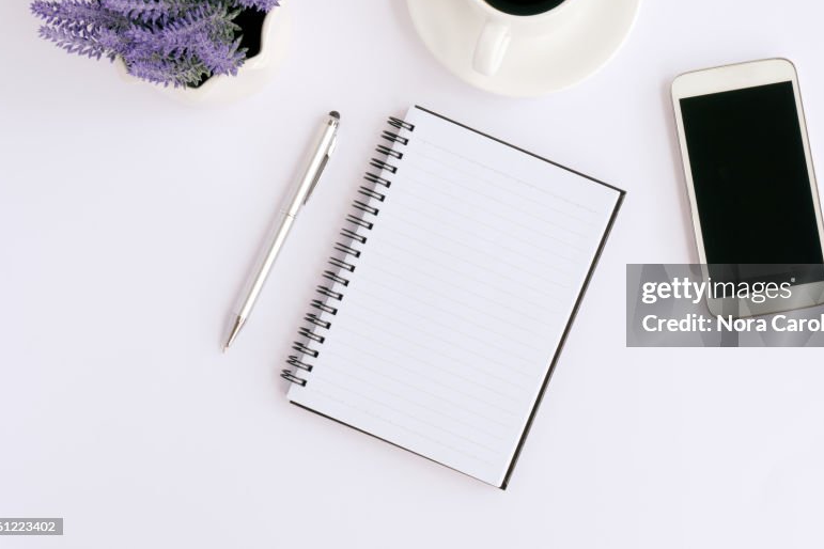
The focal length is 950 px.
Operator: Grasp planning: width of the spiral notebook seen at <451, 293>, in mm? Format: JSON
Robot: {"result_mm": 139}
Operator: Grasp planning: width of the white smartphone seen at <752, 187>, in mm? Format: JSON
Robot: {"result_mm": 73}
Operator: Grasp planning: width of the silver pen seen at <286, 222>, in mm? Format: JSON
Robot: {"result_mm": 9}
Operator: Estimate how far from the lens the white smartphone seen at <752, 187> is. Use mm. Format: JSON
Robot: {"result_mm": 550}
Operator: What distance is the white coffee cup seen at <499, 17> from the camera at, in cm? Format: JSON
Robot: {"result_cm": 48.1}
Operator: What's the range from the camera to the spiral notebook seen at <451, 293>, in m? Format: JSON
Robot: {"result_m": 0.540}
